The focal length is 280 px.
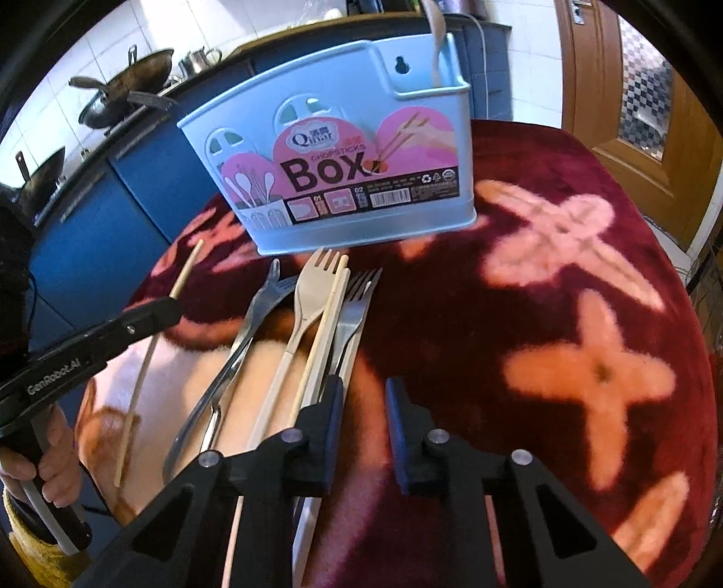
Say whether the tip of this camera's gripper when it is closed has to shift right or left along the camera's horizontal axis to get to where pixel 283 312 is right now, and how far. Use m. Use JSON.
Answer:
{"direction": "left", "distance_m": 0.051}

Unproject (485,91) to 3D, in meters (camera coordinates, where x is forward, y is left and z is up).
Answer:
(0.837, -0.546, 0.981)

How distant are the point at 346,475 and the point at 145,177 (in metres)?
0.673

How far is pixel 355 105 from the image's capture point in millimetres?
120

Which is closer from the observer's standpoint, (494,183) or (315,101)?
(315,101)

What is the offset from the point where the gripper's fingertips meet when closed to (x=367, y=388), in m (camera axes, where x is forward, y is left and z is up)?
(0.002, -0.001, 0.000)

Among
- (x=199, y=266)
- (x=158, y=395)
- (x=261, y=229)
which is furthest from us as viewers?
(x=199, y=266)

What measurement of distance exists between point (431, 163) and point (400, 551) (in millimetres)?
205

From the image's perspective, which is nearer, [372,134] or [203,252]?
[372,134]

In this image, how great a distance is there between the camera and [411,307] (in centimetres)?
15.2

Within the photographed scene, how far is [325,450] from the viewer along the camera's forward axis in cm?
7.6

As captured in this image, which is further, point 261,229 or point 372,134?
point 261,229

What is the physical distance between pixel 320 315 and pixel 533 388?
0.121 m

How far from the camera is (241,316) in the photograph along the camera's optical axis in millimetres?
182

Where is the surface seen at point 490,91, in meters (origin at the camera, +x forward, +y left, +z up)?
(0.851, -0.580, 1.007)

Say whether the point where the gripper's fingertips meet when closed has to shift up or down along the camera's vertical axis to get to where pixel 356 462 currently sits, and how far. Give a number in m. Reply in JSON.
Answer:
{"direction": "down", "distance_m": 0.030}

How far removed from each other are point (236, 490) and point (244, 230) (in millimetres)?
264

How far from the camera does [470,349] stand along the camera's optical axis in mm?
128

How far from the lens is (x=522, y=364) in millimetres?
115

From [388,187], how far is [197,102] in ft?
1.887

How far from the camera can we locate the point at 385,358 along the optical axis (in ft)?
0.451

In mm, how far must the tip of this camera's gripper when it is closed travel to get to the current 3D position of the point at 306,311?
60

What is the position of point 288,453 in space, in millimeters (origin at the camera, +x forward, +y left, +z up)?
(71, 21, -40)

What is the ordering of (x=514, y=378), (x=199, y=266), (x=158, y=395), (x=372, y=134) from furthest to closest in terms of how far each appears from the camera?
(x=199, y=266), (x=158, y=395), (x=372, y=134), (x=514, y=378)

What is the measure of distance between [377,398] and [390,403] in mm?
23

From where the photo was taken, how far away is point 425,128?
0.131 metres

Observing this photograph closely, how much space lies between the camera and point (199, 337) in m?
0.183
